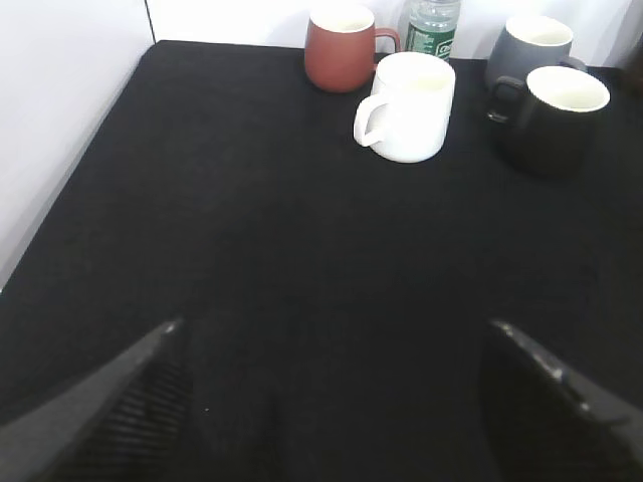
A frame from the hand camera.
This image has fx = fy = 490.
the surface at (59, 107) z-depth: 0.58 metres.
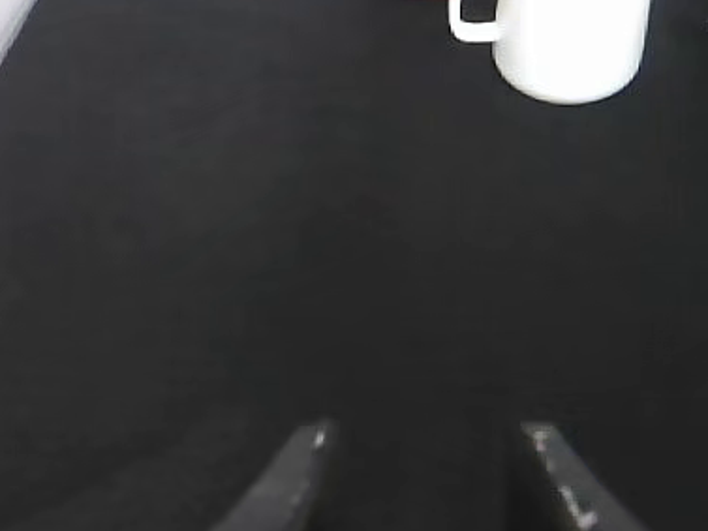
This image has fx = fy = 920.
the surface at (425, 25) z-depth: 0.60 metres.
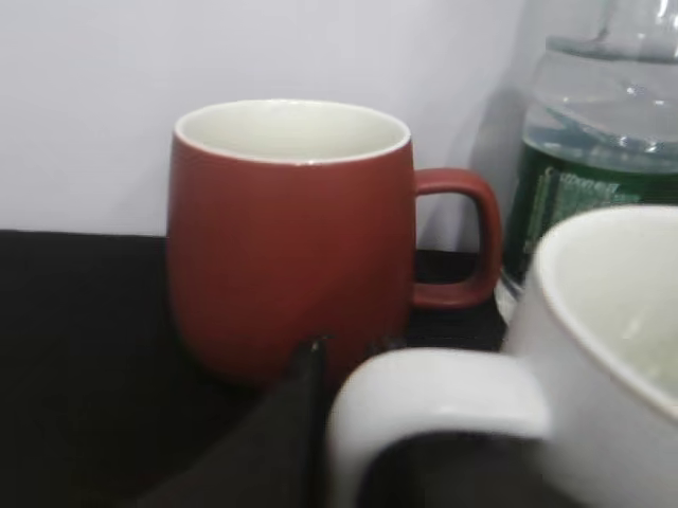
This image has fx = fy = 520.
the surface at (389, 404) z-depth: 0.07 metres.
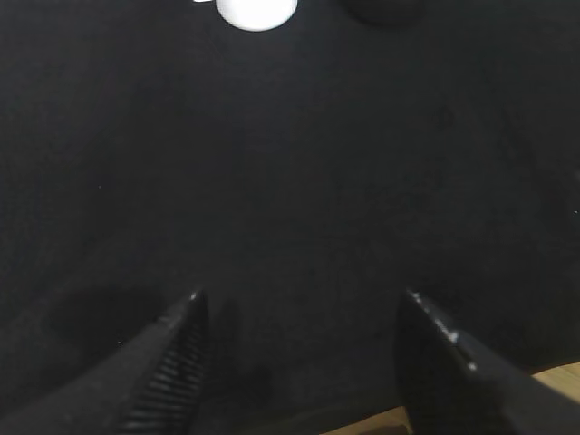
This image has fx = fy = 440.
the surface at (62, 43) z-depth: 0.47 metres.
